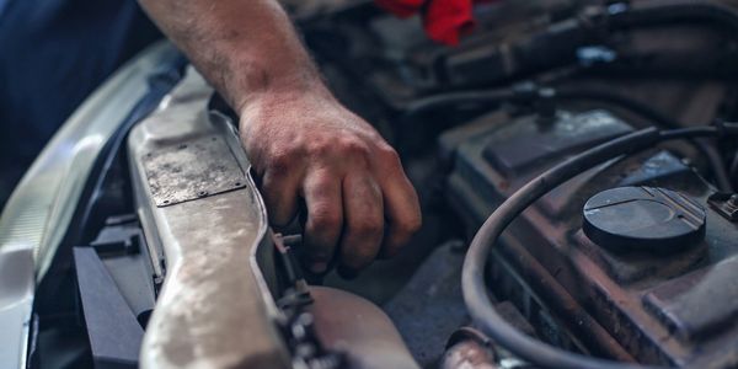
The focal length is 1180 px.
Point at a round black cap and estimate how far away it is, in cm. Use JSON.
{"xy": [643, 219], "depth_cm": 69.0}
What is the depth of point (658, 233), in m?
0.68
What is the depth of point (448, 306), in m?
0.85
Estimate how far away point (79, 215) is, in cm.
85.8
